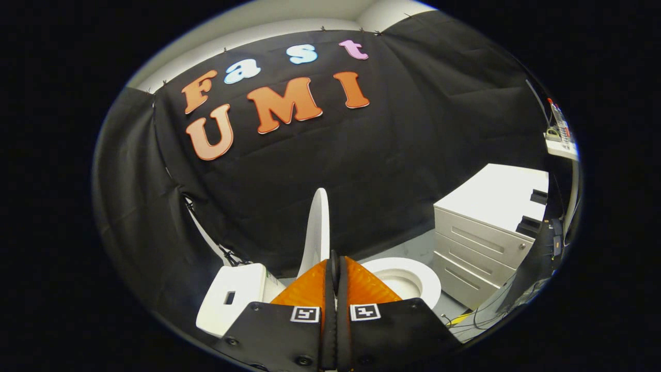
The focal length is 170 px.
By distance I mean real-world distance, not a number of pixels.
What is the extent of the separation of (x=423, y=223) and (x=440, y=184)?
444 millimetres

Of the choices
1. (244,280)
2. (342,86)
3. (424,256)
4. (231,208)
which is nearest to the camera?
(244,280)

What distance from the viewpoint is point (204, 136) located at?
78.4 centimetres

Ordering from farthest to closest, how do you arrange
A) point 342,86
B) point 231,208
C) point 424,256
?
point 424,256, point 231,208, point 342,86

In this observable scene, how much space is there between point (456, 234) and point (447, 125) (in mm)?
974

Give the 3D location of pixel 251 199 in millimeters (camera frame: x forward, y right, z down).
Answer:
(1020, -554, 47)

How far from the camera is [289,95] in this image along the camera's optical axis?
834mm

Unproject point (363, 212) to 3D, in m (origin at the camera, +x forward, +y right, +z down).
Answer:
(1.214, 0.204, 0.160)

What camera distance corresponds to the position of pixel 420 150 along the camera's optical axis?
1.11 metres

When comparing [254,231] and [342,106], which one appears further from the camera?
[254,231]

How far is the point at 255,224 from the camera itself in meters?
1.10

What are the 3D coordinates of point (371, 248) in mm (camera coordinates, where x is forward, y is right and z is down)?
(1410, 318, 564)

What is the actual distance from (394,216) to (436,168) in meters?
0.57

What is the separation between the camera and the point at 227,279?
0.41 metres

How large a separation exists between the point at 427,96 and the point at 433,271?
1311mm

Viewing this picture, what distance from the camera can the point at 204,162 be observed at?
86.0 cm

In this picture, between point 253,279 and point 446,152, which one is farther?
point 446,152

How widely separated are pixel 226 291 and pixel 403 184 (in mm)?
1255

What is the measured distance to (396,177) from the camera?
3.785 feet

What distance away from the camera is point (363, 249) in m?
1.40

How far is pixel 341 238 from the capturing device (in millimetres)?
1283

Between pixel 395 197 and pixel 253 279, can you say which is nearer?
pixel 253 279

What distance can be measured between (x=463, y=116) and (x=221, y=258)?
2.23 meters
